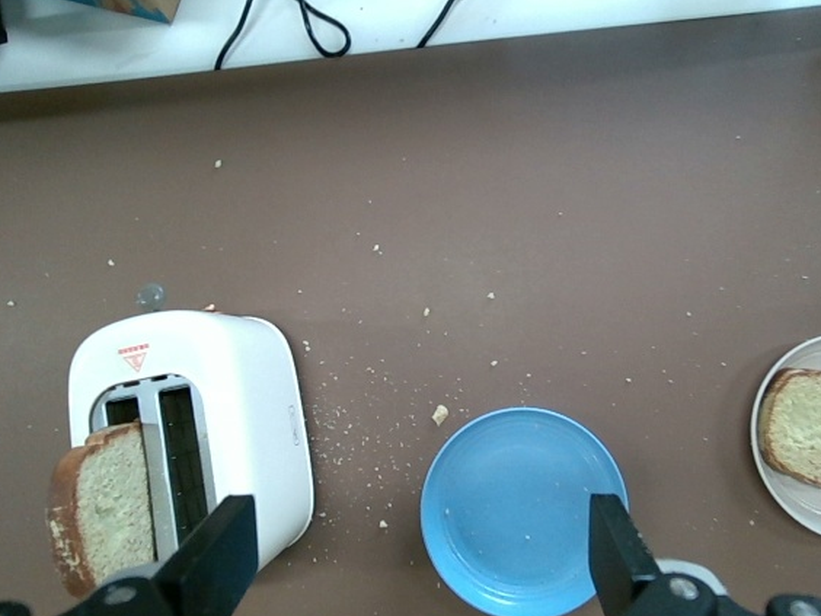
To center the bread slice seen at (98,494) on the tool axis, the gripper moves 230 millimetres left and 89 millimetres down.
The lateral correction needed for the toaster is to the left.
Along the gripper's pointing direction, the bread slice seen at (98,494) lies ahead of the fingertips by 199 millimetres.
